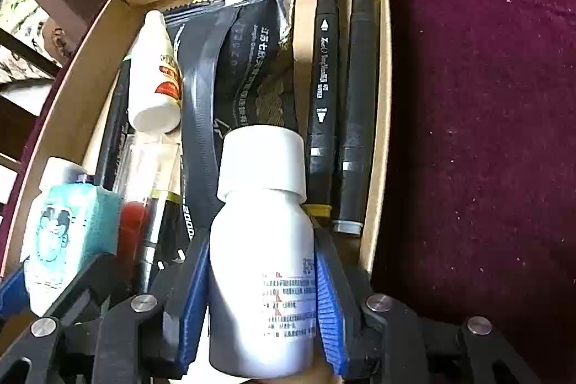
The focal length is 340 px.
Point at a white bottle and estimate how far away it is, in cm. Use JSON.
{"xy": [262, 288], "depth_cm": 9.2}
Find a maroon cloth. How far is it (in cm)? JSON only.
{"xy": [550, 204], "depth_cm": 11.0}
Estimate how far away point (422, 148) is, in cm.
14.4
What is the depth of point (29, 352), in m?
0.054
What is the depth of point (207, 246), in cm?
10.7
